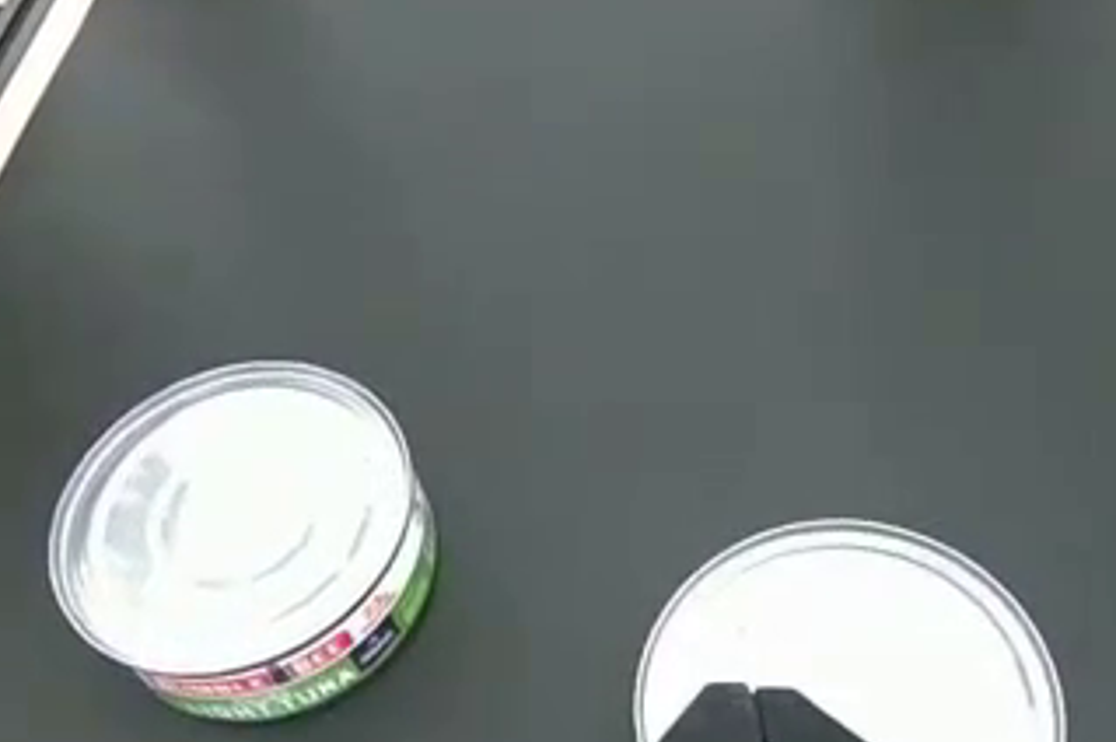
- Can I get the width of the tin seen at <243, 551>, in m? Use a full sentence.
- A grasp on the tin seen at <243, 551> requires a jaw opening of about 0.082 metres.
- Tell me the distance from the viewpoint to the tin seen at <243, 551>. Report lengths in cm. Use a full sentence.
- The tin seen at <243, 551> lies at roughly 26.0 centimetres from the camera.
